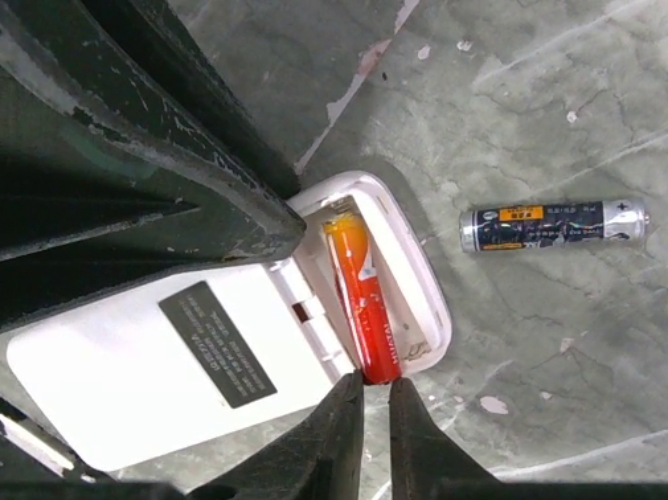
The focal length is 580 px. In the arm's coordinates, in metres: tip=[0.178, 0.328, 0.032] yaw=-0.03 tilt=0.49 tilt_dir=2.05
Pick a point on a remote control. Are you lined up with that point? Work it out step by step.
Remote control: at (131, 384)
Going straight down, the gripper lands at: (395, 349)
Offset right in the picture ≈ -0.079 m
Offset up in the picture ≈ -0.013 m
Picture right, in the arm's axes = (cos(yaw), sin(yaw)) = (cos(-0.03), sin(-0.03)) = (1.000, -0.030)
Picture up, in the arm's axes = (-sin(yaw), cos(yaw)) = (0.030, 1.000)
Move = offset right * picture right + offset up * picture up = -0.079 * (1.000, -0.030) + (-0.013) * (0.030, 1.000) = (-0.079, -0.011) m
New position = tip + move = (0.178, 0.328) + (-0.079, -0.011) = (0.099, 0.317) m
Distance to move = sqrt((-0.079)^2 + (-0.011)^2) = 0.080 m
Lined up (within 0.02 m)? 0.080 >= 0.02, so no
